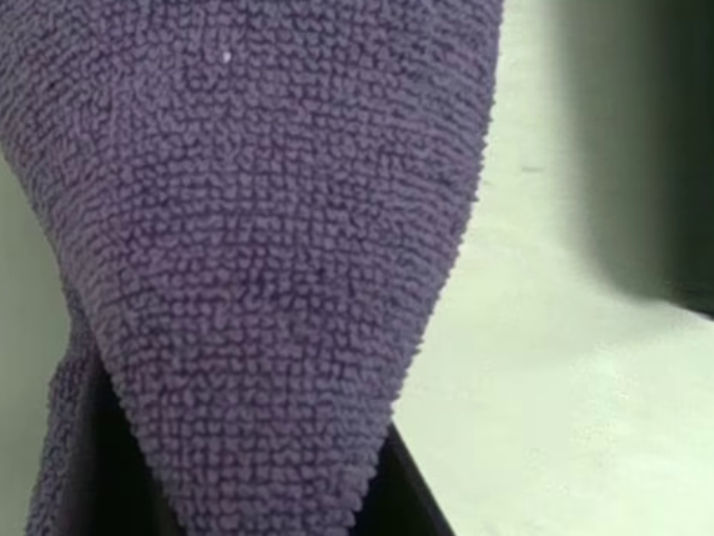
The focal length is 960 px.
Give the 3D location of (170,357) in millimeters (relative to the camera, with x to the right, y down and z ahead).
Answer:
(-16, 8, 82)

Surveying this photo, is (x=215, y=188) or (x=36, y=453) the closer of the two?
(x=215, y=188)

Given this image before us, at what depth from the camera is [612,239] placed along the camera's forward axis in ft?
0.56

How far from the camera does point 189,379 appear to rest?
3.22 inches

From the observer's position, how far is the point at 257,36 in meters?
0.09

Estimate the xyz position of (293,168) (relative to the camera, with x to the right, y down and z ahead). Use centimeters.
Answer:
(-0.6, -0.9, 8.6)

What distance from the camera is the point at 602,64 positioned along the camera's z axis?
0.17m

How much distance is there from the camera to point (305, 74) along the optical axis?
8.8cm

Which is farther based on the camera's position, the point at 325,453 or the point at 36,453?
the point at 36,453

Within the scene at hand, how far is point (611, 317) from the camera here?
0.556ft

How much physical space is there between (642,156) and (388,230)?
9.5cm

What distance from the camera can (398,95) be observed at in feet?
0.30

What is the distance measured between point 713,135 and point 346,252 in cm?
8.8

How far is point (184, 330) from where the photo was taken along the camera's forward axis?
0.08 meters

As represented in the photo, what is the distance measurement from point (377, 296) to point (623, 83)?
10.0 centimetres

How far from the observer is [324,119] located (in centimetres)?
8.7

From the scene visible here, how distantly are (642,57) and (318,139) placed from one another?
103 millimetres

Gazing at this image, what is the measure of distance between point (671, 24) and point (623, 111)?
0.048 ft

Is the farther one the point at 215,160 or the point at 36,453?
the point at 36,453

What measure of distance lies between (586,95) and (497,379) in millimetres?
49

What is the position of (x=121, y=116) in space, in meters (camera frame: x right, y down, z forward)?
(-0.022, -0.014, 0.087)
